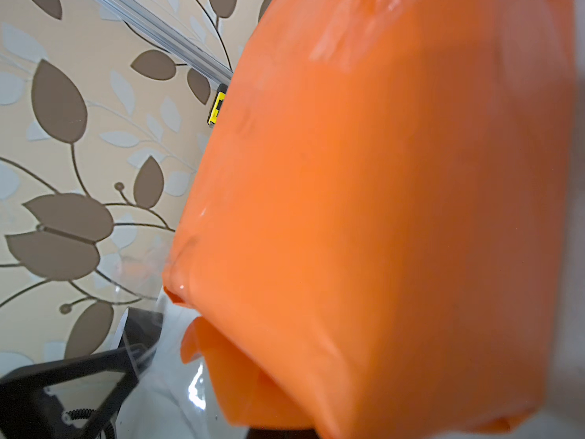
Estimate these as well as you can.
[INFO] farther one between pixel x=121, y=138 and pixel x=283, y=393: pixel x=121, y=138
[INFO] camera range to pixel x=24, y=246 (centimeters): 45.2
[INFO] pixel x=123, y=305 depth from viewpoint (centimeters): 53.0
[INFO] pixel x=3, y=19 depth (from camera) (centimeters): 46.8
